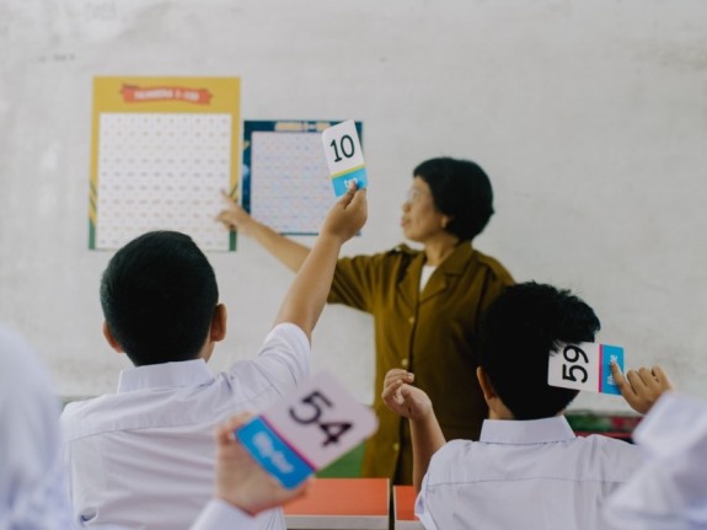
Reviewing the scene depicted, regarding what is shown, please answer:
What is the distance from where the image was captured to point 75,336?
303 centimetres

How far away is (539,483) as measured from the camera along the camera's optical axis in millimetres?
1334

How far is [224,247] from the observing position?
303cm

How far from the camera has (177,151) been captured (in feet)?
9.94

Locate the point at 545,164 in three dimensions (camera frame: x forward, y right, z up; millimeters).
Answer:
(3017, 682, 359)

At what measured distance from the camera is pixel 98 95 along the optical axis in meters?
3.04

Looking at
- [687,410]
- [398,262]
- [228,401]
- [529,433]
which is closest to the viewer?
[687,410]

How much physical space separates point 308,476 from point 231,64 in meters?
2.50

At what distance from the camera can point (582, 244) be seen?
3013 millimetres

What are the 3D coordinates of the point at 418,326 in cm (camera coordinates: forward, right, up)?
(267, 21, -20)

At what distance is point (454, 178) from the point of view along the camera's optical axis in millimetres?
2772

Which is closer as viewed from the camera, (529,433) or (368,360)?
(529,433)

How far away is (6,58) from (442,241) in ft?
5.73

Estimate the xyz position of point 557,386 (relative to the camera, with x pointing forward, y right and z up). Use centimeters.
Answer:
(147, 35, -21)

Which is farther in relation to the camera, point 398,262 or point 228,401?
point 398,262

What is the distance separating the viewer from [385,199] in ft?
9.93

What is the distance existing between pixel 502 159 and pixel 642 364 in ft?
2.88

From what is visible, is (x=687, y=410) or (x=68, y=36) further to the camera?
(x=68, y=36)

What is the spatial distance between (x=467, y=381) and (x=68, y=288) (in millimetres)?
1498

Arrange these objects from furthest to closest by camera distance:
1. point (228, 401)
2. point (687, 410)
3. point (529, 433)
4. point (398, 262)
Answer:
point (398, 262), point (529, 433), point (228, 401), point (687, 410)

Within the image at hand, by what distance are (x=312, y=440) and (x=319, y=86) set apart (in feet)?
7.97

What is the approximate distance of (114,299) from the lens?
4.20ft

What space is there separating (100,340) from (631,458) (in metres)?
2.19
